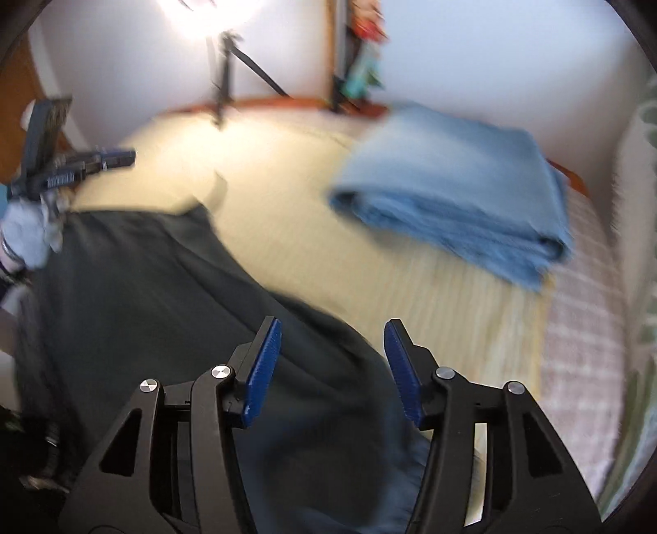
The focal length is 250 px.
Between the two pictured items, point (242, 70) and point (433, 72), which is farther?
point (242, 70)

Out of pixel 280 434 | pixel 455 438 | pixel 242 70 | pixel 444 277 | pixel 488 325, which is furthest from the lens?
pixel 242 70

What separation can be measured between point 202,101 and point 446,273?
727 mm

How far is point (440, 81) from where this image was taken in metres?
0.333

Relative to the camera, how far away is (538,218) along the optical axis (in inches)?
6.91

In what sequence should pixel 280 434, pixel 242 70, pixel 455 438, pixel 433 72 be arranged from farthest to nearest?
pixel 242 70, pixel 433 72, pixel 280 434, pixel 455 438

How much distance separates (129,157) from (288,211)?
205 millimetres

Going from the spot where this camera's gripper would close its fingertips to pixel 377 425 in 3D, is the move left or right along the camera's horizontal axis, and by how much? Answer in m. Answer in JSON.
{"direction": "right", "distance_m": 0.031}

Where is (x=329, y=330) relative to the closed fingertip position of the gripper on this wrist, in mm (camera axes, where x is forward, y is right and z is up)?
(54, -2, -17)

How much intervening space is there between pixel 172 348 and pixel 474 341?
0.257 m

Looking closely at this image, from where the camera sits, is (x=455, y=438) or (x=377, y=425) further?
(x=377, y=425)

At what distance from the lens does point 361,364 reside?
0.547 ft

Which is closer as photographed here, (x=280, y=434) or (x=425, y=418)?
(x=425, y=418)

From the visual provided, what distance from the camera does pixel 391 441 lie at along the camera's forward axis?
0.134 meters

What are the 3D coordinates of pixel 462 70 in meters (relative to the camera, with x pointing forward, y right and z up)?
(0.295, 0.224, 0.320)

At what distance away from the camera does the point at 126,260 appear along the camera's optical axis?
24.1 cm

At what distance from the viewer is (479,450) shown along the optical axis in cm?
12.8

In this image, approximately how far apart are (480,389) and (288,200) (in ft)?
0.844

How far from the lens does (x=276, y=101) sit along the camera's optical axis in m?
0.453

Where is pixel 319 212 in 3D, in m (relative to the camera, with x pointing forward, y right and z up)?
(0.264, -0.011, 0.049)

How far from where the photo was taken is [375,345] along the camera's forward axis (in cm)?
18.7

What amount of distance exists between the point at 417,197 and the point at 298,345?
0.521 feet

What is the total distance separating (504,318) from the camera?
0.184m

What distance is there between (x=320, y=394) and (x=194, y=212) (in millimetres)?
222

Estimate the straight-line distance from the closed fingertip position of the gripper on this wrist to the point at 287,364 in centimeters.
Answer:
6.2

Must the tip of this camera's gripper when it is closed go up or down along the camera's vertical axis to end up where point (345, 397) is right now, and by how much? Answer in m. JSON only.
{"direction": "down", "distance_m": 0.058}

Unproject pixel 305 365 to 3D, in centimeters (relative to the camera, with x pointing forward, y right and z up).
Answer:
(16.7, -1.7, -7.5)
